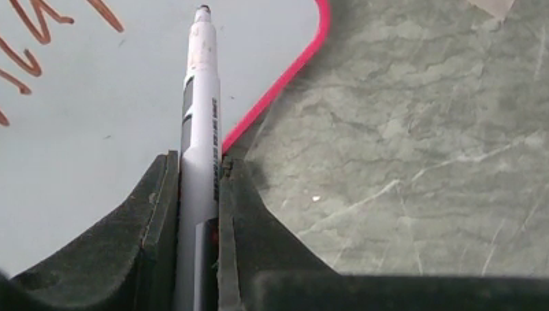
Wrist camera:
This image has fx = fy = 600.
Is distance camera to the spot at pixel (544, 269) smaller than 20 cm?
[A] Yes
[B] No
B
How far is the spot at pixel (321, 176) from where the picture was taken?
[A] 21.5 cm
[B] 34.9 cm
B
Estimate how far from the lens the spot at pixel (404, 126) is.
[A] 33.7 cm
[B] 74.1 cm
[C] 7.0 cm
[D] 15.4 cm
A
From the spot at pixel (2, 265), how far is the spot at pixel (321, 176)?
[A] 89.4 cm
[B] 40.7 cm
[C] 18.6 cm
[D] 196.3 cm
C
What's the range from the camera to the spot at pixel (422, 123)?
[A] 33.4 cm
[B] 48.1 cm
A
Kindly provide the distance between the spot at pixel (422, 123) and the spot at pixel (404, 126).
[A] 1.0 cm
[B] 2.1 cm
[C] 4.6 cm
A
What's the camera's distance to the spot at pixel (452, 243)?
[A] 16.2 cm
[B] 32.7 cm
B
